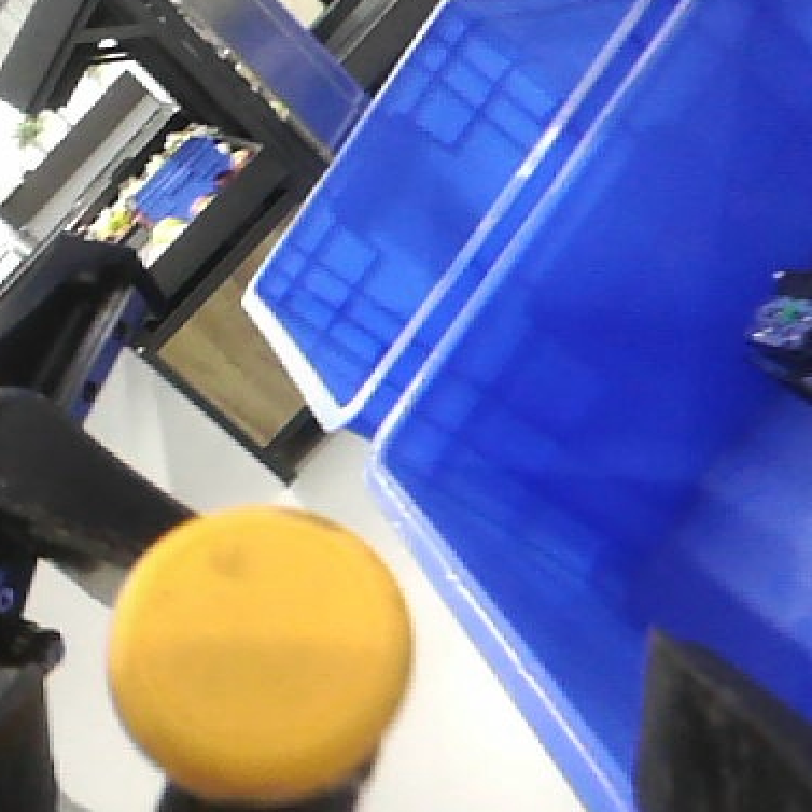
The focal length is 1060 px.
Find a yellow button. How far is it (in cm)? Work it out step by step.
Pixel: (259, 645)
Edge pixels: (110, 656), (410, 656)
Apparent size = 410 - 110 = 300 px
True size ≈ 3.7 cm
Depth = focal length · true size / apparent size = 1060 · 3.7 / 300 = 13.1 cm
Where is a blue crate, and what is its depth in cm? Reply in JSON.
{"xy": [591, 468], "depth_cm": 53.8}
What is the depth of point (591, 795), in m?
0.279
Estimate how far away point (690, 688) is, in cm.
10.1
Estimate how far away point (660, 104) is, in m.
0.488
